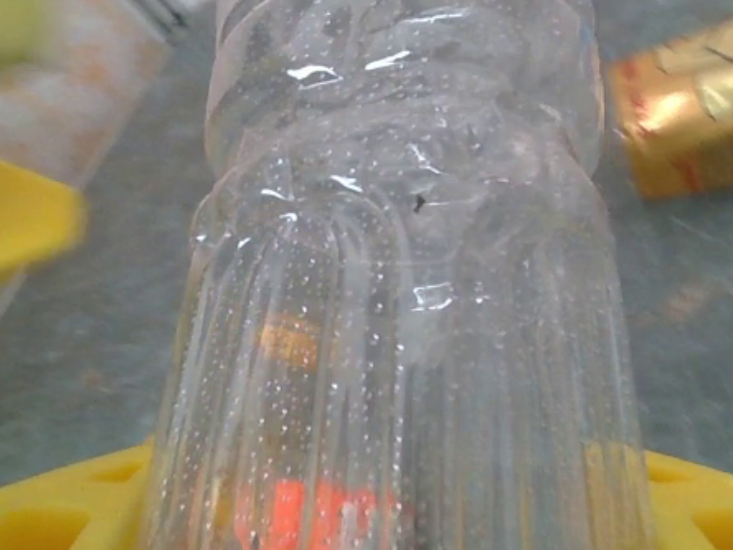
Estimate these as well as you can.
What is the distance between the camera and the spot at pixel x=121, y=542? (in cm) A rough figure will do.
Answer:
7 cm.
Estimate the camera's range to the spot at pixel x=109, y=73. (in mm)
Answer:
735 mm.
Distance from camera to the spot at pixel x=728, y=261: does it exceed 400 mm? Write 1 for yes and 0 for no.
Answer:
0
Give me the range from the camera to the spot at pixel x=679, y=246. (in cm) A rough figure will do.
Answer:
28 cm.
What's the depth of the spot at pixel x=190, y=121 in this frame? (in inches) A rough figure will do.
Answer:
23 in.
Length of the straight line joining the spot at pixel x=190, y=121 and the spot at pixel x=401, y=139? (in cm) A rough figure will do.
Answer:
54 cm.
